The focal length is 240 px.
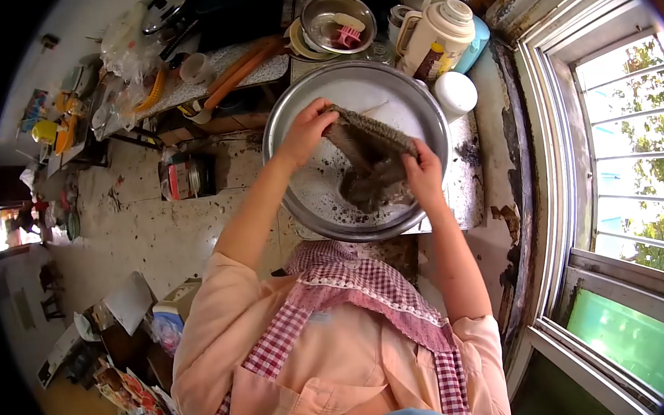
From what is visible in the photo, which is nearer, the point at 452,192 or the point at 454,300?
the point at 454,300

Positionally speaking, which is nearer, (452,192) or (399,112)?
(399,112)

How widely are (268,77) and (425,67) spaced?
437mm

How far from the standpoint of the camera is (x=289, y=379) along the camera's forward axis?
161mm

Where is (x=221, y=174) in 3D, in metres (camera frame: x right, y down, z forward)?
(-0.682, -0.210, 1.343)

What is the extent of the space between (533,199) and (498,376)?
0.44 m

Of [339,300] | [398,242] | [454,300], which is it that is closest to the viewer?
[339,300]

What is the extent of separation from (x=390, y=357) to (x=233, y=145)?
1444 mm

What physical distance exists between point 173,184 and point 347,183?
103.6 centimetres

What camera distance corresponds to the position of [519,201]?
0.44 m

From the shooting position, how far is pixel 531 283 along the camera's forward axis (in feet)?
1.39

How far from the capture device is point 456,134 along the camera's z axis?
59.4cm

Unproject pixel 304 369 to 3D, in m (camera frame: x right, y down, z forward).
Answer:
(-0.027, 0.141, 0.172)

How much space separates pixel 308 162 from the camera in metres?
0.55

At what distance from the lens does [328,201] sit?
54.8 cm

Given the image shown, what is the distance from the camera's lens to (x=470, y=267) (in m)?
0.30

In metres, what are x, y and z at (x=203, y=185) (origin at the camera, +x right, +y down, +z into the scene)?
(-0.777, -0.139, 1.268)

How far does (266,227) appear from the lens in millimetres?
349

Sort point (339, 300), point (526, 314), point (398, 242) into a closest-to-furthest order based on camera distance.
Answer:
1. point (339, 300)
2. point (526, 314)
3. point (398, 242)

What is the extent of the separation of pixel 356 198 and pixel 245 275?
1.018ft

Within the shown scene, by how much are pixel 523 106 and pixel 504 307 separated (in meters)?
0.54

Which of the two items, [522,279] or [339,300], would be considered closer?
[339,300]

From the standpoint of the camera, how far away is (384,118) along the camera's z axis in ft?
1.77
